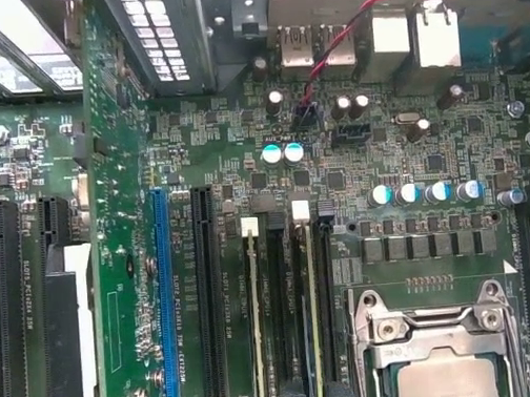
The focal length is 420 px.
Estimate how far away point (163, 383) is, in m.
0.160
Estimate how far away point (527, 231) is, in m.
0.185
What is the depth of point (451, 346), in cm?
17.6
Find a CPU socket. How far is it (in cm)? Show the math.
Location: (443, 385)
Opposite edges: (355, 382), (522, 368)
Span in pixels = √((522 - 355)² + (382 - 368)²) = 168 px
Actual span ≈ 7.5 cm
Depth = focal length × actual span / span in pixels = 420 × 7.5 / 168 = 18.8 cm
